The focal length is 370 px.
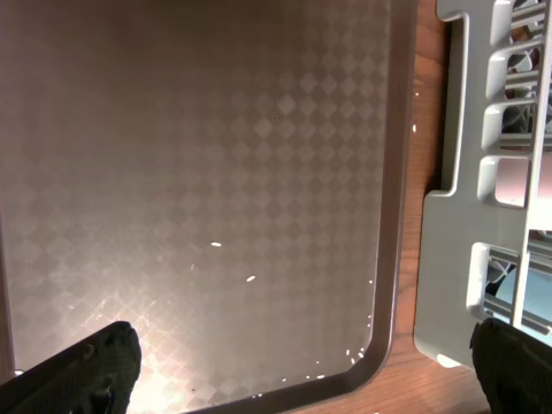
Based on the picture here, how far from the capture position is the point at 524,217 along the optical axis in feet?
0.842

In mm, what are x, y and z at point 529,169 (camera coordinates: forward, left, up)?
(251, -180, 27)

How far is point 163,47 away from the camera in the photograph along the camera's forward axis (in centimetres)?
24.5

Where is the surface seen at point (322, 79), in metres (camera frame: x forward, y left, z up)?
(0.287, -0.036, 0.098)

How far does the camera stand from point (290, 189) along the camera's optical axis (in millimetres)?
291

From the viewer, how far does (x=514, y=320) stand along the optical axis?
0.268 m

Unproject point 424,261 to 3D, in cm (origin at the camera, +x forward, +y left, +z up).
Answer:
(34.6, -14.2, -5.2)

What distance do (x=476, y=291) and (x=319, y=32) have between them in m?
0.246

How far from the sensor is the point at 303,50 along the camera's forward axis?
27.8 cm

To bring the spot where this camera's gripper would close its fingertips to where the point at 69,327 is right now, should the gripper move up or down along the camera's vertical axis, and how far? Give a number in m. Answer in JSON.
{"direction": "down", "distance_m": 0.044}

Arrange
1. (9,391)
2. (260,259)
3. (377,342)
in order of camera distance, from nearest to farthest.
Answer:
(9,391), (260,259), (377,342)

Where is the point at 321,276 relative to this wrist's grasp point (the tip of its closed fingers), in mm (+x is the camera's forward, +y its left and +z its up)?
(218, -33, -25)

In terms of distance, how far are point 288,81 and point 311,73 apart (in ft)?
0.067

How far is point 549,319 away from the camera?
0.322 meters

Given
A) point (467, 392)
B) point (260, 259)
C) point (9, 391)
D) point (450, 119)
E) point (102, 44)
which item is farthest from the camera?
point (467, 392)

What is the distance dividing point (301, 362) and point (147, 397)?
0.405ft

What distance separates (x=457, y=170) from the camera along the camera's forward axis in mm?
306

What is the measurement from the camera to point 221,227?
0.276m

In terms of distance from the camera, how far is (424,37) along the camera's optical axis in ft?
1.028

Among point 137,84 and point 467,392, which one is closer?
point 137,84

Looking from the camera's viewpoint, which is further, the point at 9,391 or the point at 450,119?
the point at 450,119

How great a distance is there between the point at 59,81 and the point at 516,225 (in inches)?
12.58

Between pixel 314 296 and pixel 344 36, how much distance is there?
211 mm

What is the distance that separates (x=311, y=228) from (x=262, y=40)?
0.145 metres

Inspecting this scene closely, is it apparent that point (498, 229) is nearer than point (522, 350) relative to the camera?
No

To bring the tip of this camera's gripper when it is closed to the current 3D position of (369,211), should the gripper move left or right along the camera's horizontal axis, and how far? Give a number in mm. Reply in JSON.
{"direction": "right", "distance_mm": 76}

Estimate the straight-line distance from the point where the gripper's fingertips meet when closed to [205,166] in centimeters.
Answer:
18.9
